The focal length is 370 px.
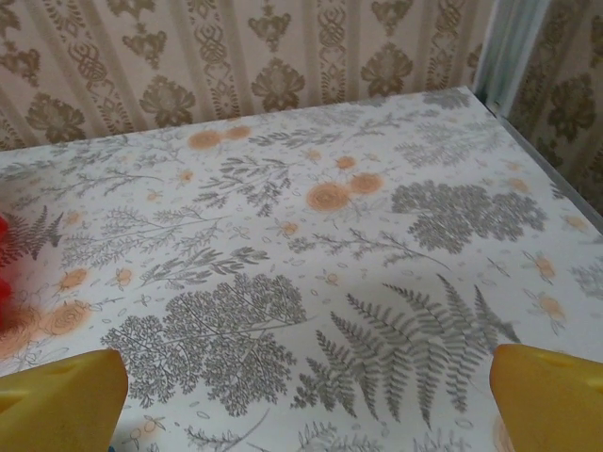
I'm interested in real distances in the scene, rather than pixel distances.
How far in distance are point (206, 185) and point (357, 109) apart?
21.0 centimetres

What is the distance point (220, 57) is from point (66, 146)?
0.22 meters

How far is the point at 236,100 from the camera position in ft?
1.55

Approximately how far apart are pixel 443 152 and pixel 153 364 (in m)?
0.34

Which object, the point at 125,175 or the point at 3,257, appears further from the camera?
the point at 125,175

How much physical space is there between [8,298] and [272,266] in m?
0.22

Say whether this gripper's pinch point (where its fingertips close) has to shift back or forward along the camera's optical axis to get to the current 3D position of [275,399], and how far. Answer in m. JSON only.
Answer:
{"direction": "forward", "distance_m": 0.139}

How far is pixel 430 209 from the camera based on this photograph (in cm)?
33.3

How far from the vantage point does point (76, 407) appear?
75 mm

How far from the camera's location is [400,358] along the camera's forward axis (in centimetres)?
24.4

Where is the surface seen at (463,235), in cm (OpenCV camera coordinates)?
(13.4, 0.9, 31.0)

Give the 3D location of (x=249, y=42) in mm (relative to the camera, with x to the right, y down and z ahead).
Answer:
(-64, -211, 422)

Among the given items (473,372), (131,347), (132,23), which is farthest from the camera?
(132,23)

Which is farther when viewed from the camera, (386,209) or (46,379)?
(386,209)

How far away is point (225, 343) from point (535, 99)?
446 millimetres

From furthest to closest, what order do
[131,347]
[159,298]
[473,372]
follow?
1. [159,298]
2. [131,347]
3. [473,372]

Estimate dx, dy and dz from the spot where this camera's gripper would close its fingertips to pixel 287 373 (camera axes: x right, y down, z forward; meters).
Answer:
(-0.012, 0.063, 0.150)

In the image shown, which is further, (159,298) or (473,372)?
(159,298)

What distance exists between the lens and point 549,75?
1.341ft

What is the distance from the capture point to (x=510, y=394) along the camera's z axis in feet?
0.28

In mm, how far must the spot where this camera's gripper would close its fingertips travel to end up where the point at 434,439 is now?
164

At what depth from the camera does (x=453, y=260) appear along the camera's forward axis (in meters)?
0.29

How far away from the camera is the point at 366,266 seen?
0.974 ft

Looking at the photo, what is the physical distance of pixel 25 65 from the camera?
407 mm

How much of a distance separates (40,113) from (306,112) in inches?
12.92

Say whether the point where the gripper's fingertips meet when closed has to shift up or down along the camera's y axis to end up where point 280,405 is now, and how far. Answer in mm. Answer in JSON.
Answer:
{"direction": "down", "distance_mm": 77}

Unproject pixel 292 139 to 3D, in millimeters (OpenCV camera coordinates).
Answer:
(-14, -99, 425)
